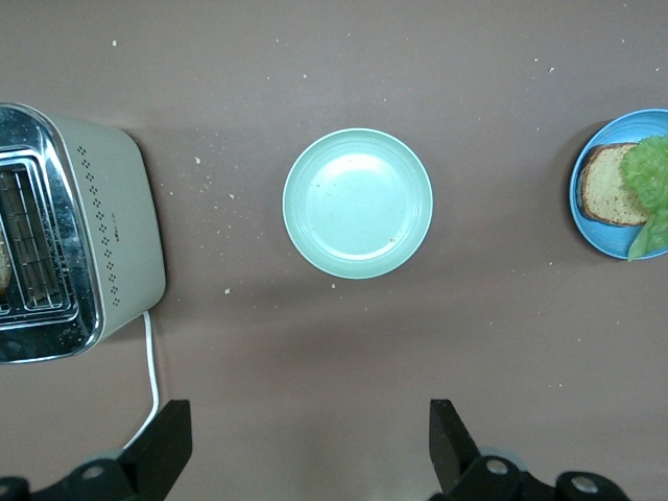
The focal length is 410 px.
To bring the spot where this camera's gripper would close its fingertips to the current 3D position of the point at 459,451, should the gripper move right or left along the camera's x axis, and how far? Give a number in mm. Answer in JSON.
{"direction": "right", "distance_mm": 45}

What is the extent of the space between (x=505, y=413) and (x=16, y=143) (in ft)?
2.275

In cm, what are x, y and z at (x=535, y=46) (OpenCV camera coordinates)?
(26.0, -27.2, 52.4)

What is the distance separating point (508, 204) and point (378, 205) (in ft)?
0.598

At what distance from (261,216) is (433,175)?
24.2 centimetres

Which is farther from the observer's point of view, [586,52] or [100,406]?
[100,406]

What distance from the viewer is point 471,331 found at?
59.1cm

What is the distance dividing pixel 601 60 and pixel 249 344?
61.7 cm

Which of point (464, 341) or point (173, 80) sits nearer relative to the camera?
point (173, 80)

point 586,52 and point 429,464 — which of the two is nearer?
point 586,52

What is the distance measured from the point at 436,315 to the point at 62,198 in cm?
47.5

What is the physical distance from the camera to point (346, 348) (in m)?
0.593

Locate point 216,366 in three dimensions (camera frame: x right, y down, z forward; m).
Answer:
(-0.178, 0.165, 0.595)

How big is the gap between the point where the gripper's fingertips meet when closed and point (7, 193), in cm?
39.1

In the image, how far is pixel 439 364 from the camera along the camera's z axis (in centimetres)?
59.9

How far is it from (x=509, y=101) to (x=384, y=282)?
0.969 ft

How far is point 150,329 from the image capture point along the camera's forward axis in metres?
0.580

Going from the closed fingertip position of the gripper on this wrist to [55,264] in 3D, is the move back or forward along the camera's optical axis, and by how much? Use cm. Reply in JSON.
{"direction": "forward", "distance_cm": 22.0}

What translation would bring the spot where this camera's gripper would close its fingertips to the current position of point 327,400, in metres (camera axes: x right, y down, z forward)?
(-0.005, 0.156, 0.443)

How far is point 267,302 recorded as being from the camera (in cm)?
57.9

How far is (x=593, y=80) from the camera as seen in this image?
1.746ft

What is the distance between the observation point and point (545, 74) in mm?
530

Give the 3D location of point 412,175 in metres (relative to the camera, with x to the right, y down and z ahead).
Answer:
(0.099, -0.104, 0.533)

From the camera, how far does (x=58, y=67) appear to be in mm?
521

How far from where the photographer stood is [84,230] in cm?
38.5
